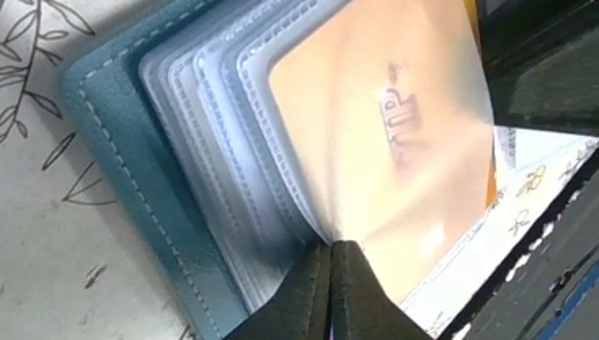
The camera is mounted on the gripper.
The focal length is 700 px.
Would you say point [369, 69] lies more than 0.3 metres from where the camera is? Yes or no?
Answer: no
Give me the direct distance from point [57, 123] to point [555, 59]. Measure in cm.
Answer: Straight line: 10 centimetres.
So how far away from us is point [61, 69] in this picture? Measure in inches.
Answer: Approximately 4 inches.
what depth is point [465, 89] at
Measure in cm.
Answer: Close to 16 centimetres.
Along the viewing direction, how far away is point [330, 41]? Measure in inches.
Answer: 5 inches from the camera.
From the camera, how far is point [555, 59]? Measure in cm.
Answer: Somewhere near 14 centimetres.
